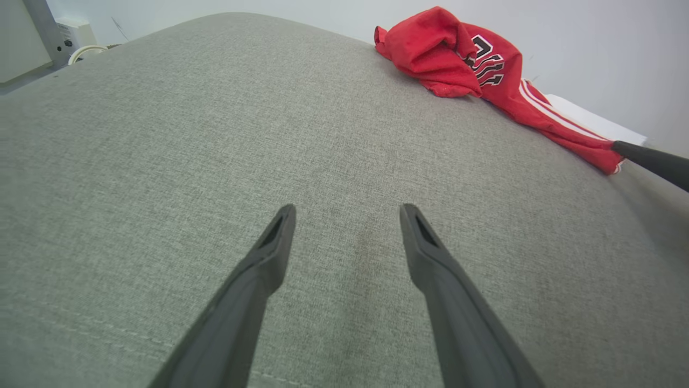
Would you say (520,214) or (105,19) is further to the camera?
(105,19)

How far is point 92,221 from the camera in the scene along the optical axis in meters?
0.133

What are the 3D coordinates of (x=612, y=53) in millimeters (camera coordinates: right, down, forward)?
(509, -251, 459)

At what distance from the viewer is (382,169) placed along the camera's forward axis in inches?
7.28

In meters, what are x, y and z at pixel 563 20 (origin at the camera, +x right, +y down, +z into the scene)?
(0.398, -0.299, 0.446)

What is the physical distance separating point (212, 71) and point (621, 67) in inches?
27.87

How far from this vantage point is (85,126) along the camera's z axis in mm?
166

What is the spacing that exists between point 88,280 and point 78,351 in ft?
0.101

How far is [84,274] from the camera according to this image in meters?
0.121

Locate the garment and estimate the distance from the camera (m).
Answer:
[468,59], 0.270 m

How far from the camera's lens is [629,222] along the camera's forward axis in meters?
0.199

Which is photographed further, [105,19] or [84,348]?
[105,19]

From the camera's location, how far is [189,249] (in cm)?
13.4

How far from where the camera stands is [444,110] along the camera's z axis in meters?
0.252

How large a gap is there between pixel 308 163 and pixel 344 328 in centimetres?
10.1

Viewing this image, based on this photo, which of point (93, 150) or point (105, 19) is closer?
point (93, 150)

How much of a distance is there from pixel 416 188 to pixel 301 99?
0.392 ft

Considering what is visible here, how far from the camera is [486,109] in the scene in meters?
0.274
